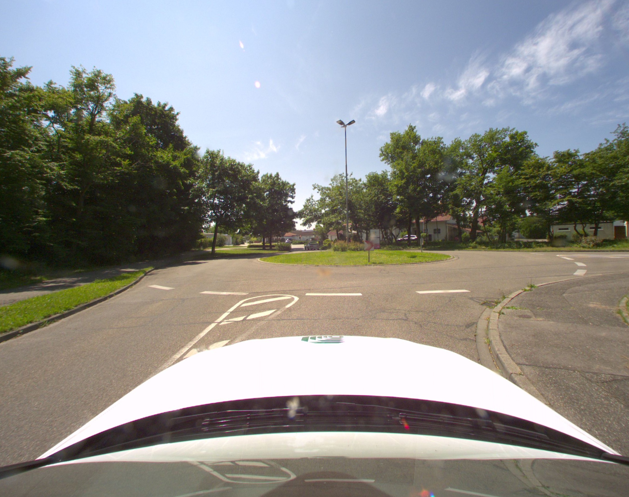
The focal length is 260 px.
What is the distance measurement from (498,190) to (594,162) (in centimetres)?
787

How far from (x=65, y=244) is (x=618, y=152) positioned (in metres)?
43.9

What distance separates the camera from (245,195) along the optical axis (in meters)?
23.9

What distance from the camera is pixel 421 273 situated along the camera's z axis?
1006cm

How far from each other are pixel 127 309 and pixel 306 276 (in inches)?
223

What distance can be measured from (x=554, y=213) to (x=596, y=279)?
22.2 metres

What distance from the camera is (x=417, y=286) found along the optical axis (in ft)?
25.3

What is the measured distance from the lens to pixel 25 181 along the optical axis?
452 inches

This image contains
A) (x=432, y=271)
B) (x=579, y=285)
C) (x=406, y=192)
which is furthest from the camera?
(x=406, y=192)

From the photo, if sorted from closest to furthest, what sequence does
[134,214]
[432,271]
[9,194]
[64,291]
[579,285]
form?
[579,285], [64,291], [432,271], [9,194], [134,214]

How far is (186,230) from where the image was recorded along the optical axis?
30704 mm

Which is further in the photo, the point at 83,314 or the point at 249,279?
the point at 249,279

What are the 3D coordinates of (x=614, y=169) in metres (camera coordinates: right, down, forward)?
(27.78, -7.24, 23.17)

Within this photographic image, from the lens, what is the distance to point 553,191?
25.1 metres

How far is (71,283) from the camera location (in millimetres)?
10201

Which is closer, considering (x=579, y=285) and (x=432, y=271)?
(x=579, y=285)

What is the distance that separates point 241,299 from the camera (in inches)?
259

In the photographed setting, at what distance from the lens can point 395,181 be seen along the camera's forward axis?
31.4 metres

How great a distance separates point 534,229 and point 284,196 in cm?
5760

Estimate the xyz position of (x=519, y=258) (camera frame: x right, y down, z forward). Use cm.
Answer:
(1133, 54, 1416)

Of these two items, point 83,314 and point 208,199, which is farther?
point 208,199

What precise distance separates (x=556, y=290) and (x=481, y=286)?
1.65 meters

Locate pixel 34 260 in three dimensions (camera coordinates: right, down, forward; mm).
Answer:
(-13159, 547, 12433)
